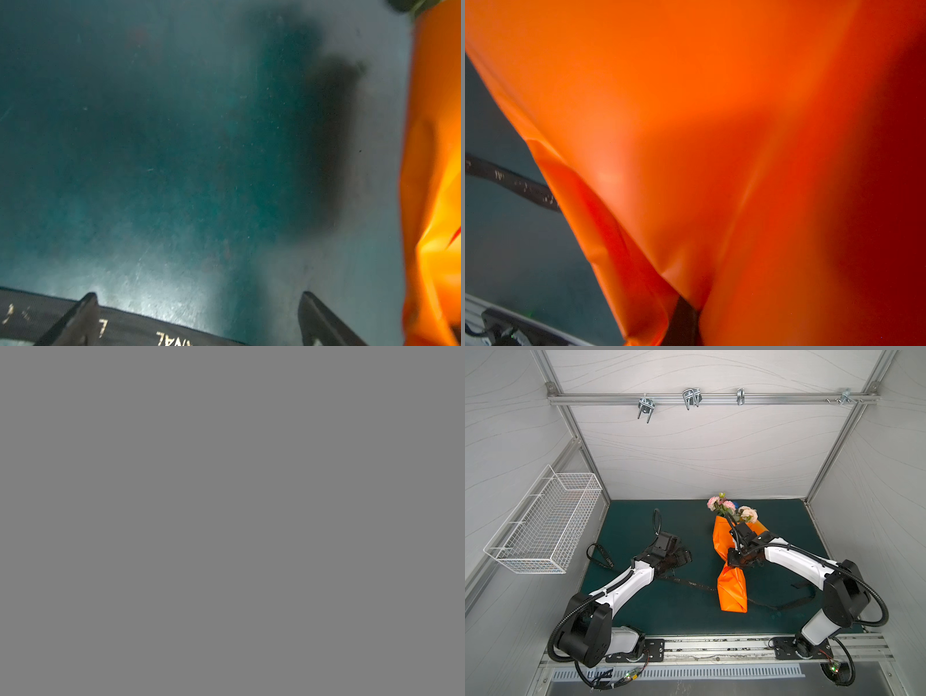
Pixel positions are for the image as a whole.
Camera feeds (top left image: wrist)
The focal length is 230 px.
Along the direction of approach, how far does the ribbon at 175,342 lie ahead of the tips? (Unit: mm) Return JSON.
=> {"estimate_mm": 51}
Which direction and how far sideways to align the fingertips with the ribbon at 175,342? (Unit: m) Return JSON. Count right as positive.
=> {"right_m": -0.018}
